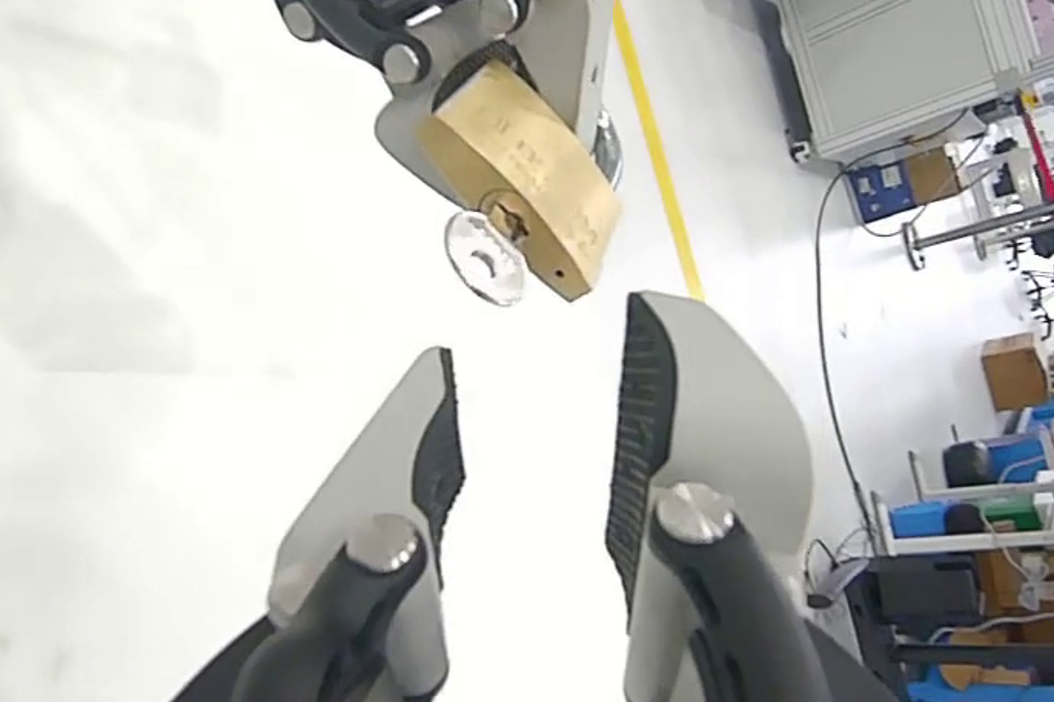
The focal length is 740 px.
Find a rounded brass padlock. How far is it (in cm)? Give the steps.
Position in the image: (523, 174)
Edge pixels: (449, 95), (604, 255)
Apparent size = sqrt((604 - 449)^2 + (255 - 95)^2) = 223 px
Actual size ≈ 4.4 cm
Distance = focal length * actual size / apparent size = 740 * 4.4 / 223 = 14.6 cm
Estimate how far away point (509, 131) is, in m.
0.145
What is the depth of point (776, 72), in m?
3.173
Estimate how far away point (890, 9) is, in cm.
285.3
